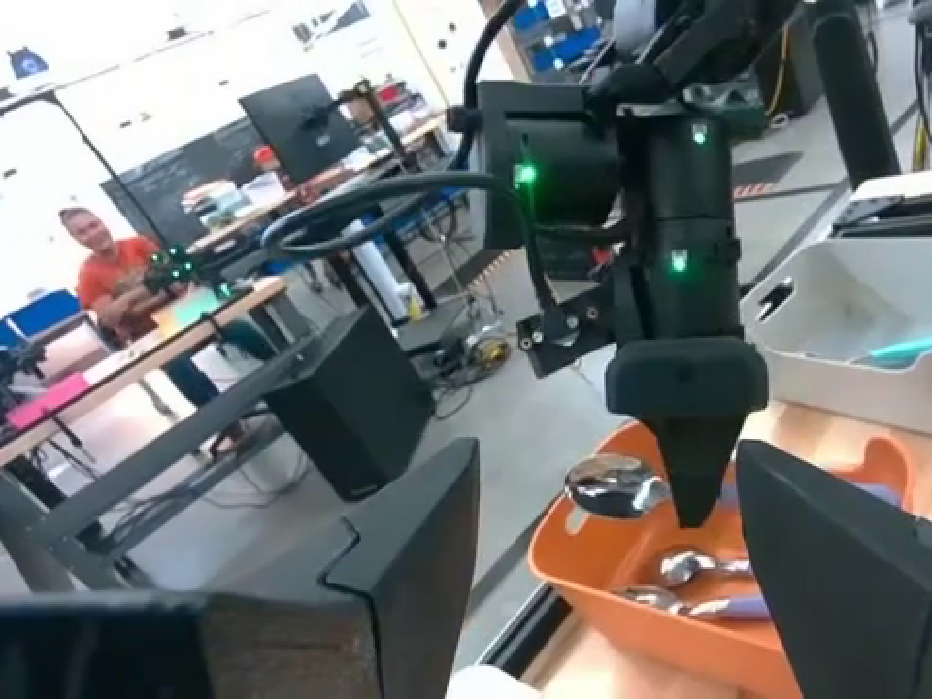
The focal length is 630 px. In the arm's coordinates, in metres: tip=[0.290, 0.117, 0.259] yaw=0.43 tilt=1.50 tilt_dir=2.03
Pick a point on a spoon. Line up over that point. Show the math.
Spoon: pixel (744, 608)
Going straight down, the gripper lands: below the image
Offset right in the image: about 0.005 m
Offset up in the image: about 0.184 m
Image right, in the arm's axes = (cos(yaw), sin(yaw)) = (cos(0.43), sin(0.43)) = (0.909, 0.417)
Image up, in the arm's axes = (-sin(yaw), cos(yaw)) = (-0.417, 0.909)
Move = offset right * image right + offset up * image up = 0.005 * (0.909, 0.417) + 0.184 * (-0.417, 0.909) = (-0.072, 0.169) m
Target = tip + move = (0.290, 0.117) + (-0.072, 0.169) = (0.218, 0.286) m
Distance to move = sqrt((-0.072)^2 + 0.169^2) = 0.184 m
Lined up already (within 0.02 m)? 0.184 >= 0.02, so no
